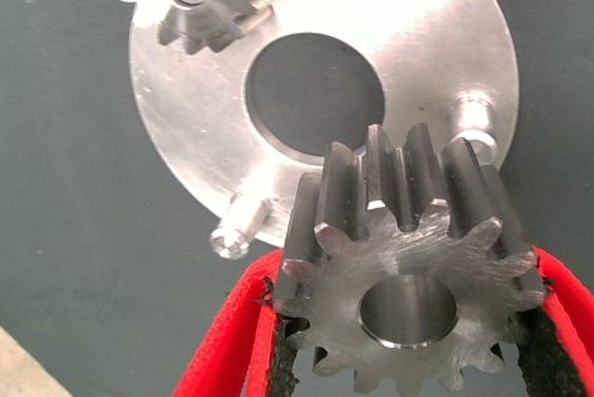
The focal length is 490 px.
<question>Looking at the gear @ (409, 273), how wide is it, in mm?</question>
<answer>A grasp on the gear @ (409, 273) requires a jaw opening of about 38 millimetres.</answer>
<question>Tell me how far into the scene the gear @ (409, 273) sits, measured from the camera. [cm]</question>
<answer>Along the camera's viewing axis, the gear @ (409, 273) is 7.3 centimetres out.</answer>
